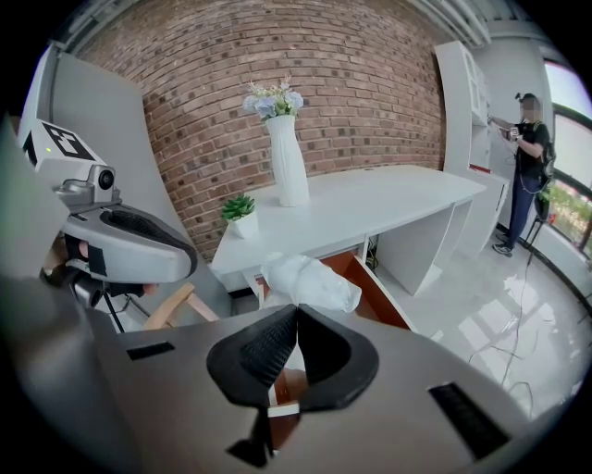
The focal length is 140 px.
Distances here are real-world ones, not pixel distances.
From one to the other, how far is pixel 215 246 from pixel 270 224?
71.0 centimetres

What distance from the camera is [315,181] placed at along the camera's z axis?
62.9 cm

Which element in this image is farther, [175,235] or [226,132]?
[226,132]

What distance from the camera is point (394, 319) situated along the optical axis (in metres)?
0.252

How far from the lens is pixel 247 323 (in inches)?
2.89

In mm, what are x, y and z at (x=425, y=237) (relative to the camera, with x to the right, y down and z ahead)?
(696, 10, 601)

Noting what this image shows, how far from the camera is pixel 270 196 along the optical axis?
1.746 ft

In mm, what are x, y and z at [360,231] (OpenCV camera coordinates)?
(117, -7, 248)

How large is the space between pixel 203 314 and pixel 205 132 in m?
0.786

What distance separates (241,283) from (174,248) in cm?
105.4

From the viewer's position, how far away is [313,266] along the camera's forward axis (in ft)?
0.428

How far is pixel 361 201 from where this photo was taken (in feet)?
1.174

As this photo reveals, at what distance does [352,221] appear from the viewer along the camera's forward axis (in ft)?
0.907

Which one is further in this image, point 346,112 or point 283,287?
point 346,112

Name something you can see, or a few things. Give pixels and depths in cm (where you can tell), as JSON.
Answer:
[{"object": "person", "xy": [527, 168]}, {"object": "drawer", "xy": [376, 289], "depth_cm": 31.3}, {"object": "paper", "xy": [310, 281], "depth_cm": 12.2}]

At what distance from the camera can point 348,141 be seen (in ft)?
2.346

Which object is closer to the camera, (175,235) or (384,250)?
(175,235)

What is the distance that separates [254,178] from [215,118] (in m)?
0.378
